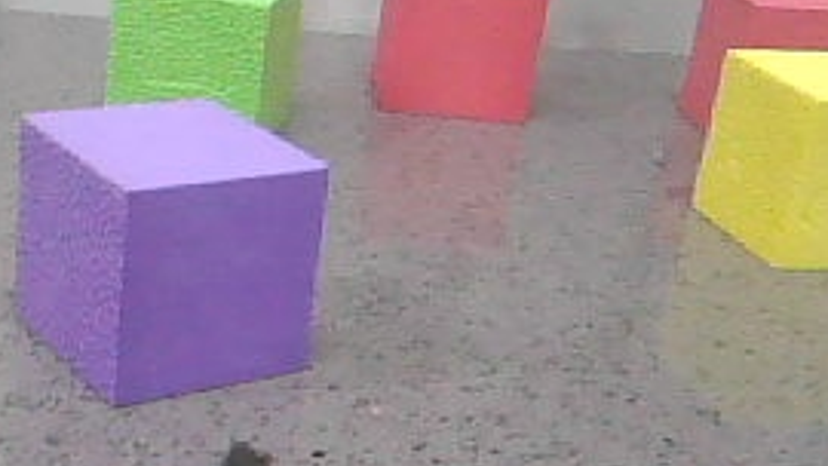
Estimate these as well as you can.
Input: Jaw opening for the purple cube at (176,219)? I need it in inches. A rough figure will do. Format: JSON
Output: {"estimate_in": 3}
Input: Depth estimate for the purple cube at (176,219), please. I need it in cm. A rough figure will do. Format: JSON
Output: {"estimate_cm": 36}
